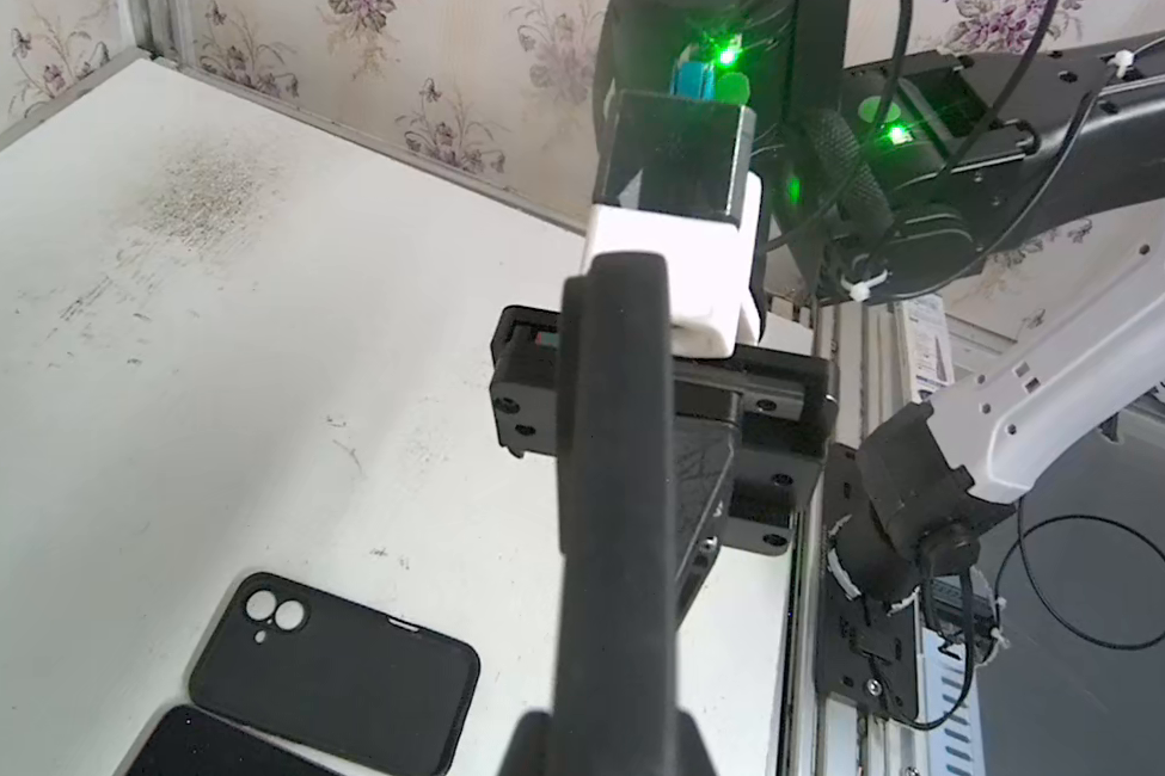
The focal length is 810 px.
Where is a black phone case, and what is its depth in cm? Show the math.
Location: (357, 684)
Edges: (212, 634), (464, 719)
Size in pixels = √((464 − 212)² + (719 − 634)²) = 266 px
Actual size ≈ 15.1 cm
Depth = focal length × actual size ÷ size in pixels = 810 × 15.1 ÷ 266 = 46.0 cm
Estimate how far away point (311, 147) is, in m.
0.762
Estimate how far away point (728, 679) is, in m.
0.525
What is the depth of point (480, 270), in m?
0.713
